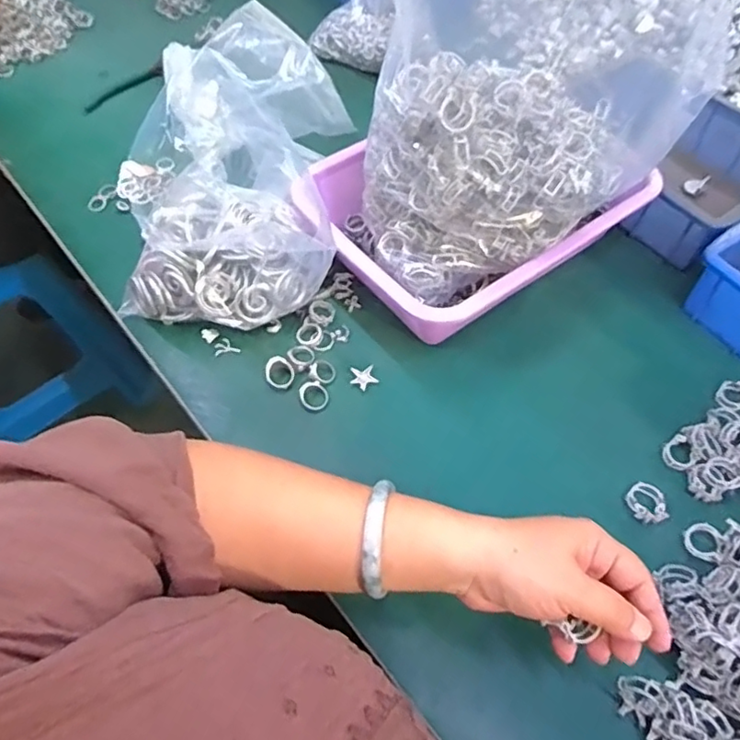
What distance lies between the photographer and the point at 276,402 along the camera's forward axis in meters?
0.499

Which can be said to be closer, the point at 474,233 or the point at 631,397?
the point at 474,233

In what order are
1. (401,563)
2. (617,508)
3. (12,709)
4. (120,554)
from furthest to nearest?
(617,508) > (401,563) > (120,554) > (12,709)

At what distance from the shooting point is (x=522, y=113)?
0.424 metres

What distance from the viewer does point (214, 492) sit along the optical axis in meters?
0.320

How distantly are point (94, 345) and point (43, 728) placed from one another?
3.630ft

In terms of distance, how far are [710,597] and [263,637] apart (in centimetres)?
30.7

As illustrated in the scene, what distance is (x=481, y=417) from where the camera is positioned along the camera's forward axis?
1.669 ft

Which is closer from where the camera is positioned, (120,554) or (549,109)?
(120,554)

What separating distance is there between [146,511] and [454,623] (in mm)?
234

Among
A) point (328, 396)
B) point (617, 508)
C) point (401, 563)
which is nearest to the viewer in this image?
point (401, 563)

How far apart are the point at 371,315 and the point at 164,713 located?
0.400 m

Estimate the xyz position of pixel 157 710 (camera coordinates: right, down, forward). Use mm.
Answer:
(-70, 111, 188)

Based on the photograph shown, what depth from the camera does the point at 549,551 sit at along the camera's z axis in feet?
1.033

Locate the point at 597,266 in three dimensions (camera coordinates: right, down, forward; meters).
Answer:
(0.232, -0.106, 0.598)

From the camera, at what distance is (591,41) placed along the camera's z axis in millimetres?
783

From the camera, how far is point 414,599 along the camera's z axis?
0.405 m

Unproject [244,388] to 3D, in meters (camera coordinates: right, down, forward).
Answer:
(-0.110, 0.016, 0.507)

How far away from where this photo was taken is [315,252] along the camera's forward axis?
0.520m

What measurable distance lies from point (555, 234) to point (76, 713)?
44.9 cm

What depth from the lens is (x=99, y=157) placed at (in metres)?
0.668

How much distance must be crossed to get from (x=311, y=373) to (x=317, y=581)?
0.677 feet
